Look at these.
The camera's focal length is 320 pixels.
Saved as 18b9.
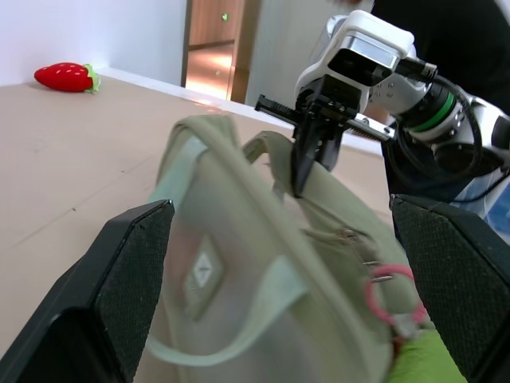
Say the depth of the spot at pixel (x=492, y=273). 0.061 m
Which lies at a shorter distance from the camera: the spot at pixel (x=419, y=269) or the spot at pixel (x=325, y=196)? The spot at pixel (x=419, y=269)
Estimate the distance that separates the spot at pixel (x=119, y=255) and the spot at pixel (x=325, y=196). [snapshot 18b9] 0.191 m
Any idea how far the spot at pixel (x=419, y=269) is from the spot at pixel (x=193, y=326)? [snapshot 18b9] 0.154 m
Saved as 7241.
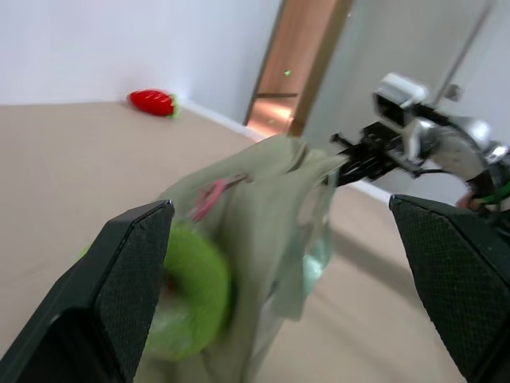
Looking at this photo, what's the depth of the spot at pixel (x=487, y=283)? 0.061 m
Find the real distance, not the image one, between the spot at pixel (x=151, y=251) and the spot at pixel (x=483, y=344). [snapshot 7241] 0.078 m
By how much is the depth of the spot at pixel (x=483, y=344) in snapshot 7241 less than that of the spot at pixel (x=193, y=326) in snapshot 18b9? 0.136 m
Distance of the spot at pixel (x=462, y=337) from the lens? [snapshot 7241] 0.068 m
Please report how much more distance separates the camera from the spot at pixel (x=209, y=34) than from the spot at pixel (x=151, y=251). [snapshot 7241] 0.800 m
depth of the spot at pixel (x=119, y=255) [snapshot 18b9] 0.066 m
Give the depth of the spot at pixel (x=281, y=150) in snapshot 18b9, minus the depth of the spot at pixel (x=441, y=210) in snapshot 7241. 0.187 m
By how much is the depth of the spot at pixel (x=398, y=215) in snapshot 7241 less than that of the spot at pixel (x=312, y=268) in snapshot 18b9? 0.037 m
